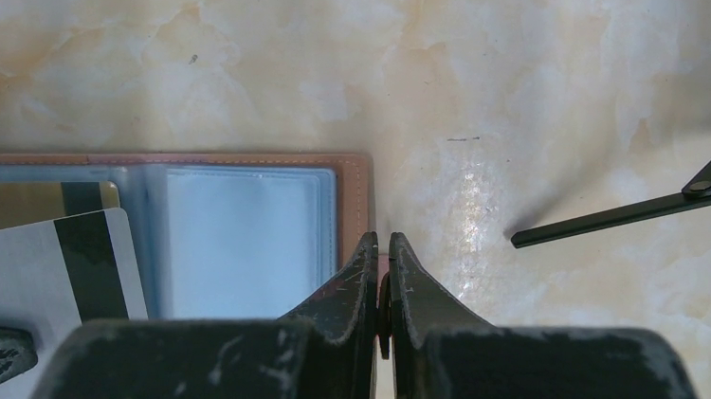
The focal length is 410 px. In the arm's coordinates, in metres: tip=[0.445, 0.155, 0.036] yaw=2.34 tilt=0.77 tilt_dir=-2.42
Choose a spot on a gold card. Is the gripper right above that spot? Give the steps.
Gold card: pixel (29, 202)
Where the gripper would land: (385, 231)
Error right in the image ≈ -0.123 m
Error up in the image ≈ 0.014 m
Image right, in the arm's axes = (cos(yaw), sin(yaw)) = (cos(2.34), sin(2.34)) = (-0.696, 0.718)
Image up, in the arm's axes = (-sin(yaw), cos(yaw)) = (-0.718, -0.696)
Move = error right × image right + error up × image up = -0.123 × (-0.696, 0.718) + 0.014 × (-0.718, -0.696) = (0.076, -0.098) m
New position = tip + move = (0.445, 0.155) + (0.076, -0.098) = (0.521, 0.057) m
Distance to move = √(0.076² + (-0.098)²) = 0.124 m
Lined up (within 0.02 m)? 0.124 ≥ 0.02, so no
